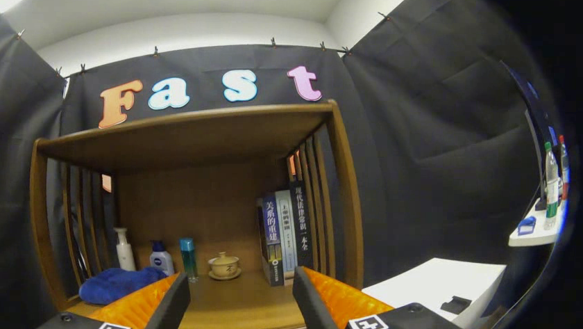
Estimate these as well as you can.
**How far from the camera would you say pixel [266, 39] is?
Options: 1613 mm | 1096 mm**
1613 mm

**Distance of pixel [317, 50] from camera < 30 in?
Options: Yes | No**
No

